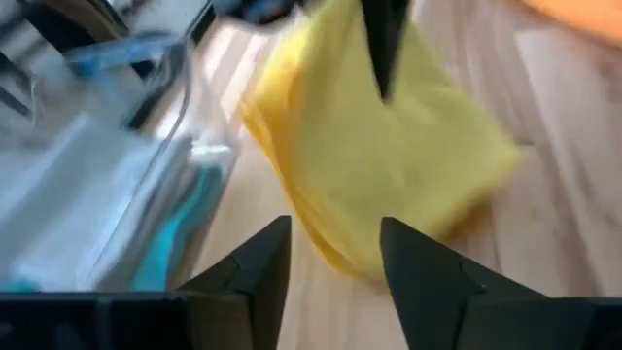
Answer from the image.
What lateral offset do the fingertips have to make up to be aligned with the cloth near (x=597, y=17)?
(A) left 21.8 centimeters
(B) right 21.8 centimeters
B
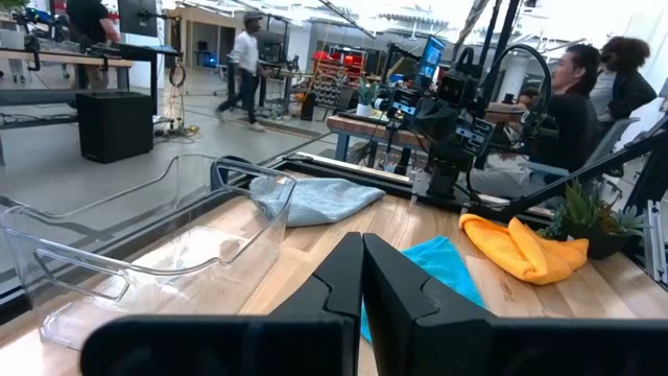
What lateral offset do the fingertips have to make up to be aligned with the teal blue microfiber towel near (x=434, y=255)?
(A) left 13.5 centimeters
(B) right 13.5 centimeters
B
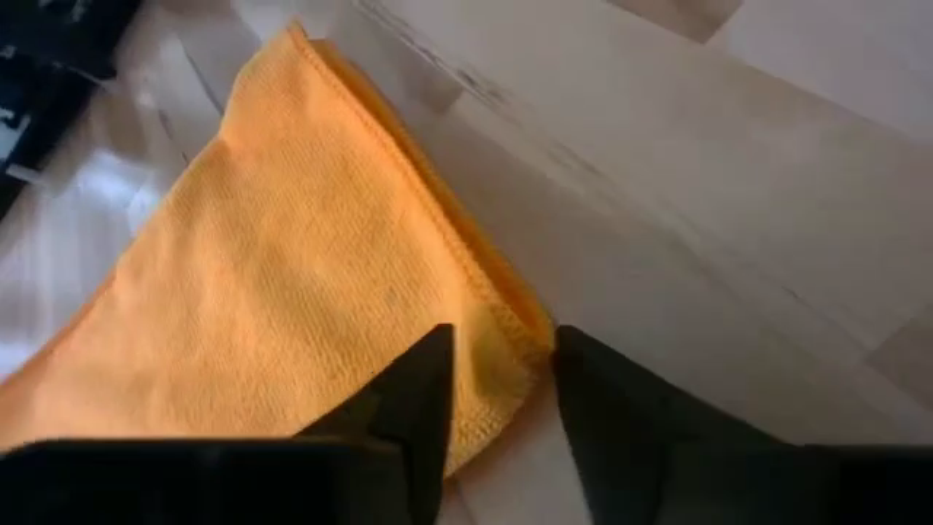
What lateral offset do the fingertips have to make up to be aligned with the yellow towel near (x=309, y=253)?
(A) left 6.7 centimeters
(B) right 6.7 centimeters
A
